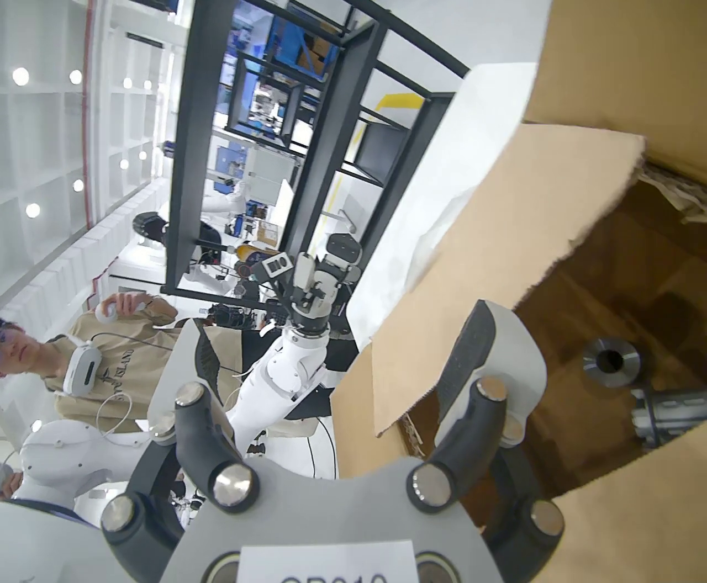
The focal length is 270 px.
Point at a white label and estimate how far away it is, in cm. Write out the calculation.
Pixel: (367, 561)
Opposite edges: (239, 561), (415, 561)
Span in pixels = 415 - 239 = 176 px
Physical span ~ 3.4 cm
Distance = focal length * physical span / span in pixels = 270 * 3.4 / 176 = 5.2 cm
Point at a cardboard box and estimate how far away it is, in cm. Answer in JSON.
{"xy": [573, 237], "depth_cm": 13.4}
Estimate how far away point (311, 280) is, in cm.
34.8
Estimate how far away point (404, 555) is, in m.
0.05
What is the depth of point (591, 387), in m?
0.24
